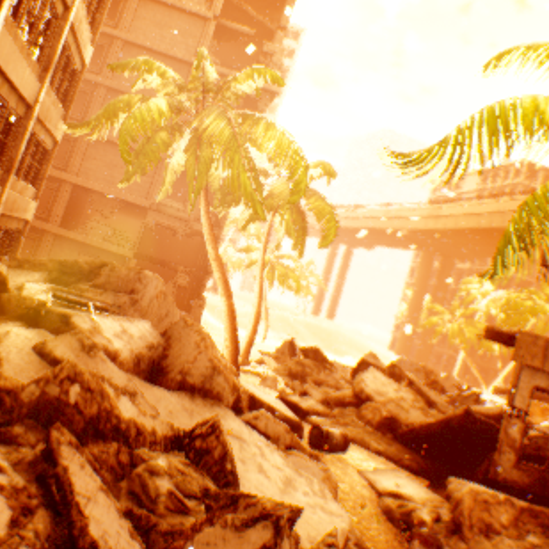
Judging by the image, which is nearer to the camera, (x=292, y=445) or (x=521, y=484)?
(x=292, y=445)

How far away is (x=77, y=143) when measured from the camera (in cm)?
3186

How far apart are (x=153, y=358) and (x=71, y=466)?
566 cm

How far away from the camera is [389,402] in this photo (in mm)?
18337

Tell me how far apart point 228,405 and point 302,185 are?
983cm

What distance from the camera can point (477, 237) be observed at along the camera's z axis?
67578 mm

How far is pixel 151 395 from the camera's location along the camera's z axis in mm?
9316

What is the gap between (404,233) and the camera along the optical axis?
2956 inches

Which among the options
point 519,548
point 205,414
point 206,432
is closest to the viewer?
point 206,432

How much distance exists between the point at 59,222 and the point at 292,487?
87.4 feet

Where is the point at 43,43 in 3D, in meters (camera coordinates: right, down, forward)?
(-6.37, -6.36, 14.20)

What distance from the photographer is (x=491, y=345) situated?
6398 centimetres

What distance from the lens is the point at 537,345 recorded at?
511 inches

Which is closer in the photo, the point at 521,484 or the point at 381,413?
the point at 521,484

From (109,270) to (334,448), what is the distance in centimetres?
644

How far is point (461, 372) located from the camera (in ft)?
273

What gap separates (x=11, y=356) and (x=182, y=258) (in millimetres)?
36672

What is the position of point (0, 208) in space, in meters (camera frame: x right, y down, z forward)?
(-7.52, -1.80, 14.61)

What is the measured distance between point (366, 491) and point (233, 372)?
3875 millimetres

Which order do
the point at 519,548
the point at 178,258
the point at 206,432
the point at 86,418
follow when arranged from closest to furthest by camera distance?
the point at 86,418
the point at 206,432
the point at 519,548
the point at 178,258

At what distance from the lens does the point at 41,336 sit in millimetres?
8010

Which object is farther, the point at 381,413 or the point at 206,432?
the point at 381,413

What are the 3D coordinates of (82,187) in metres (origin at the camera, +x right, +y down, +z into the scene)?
(-11.73, -5.33, 32.87)
